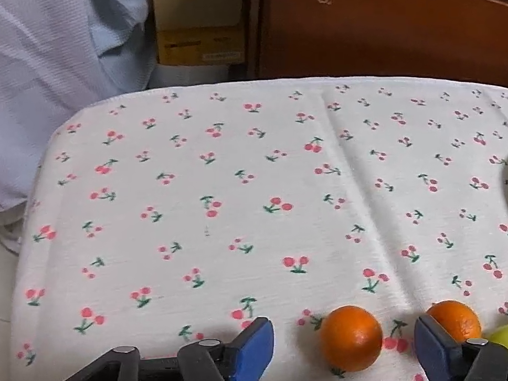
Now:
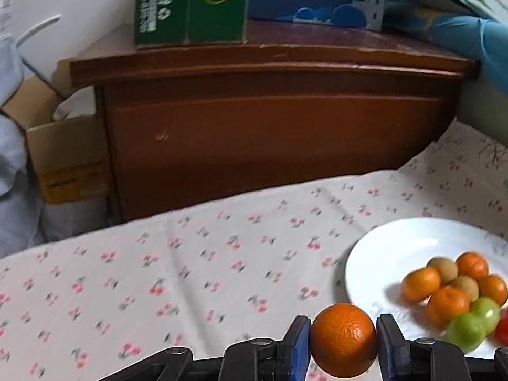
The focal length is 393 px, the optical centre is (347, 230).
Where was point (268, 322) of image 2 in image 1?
[440, 202]
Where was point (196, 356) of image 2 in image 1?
[362, 223]
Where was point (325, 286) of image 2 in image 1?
[494, 182]
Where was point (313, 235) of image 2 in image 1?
[478, 131]
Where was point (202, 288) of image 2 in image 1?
[368, 155]
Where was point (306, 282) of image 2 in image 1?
[476, 173]
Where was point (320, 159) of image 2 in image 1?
[479, 64]
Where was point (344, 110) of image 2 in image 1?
out of view
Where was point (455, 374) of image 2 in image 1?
on the gripper
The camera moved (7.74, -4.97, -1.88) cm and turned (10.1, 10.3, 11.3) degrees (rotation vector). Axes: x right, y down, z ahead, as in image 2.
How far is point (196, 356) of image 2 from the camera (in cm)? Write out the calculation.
Match in image 1: (362, 223)
Lens distortion: too large to triangulate
Estimated depth ~ 25.5 cm
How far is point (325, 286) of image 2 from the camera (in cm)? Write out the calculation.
Match in image 1: (494, 182)
Lens distortion: too large to triangulate
Estimated depth ~ 33.3 cm
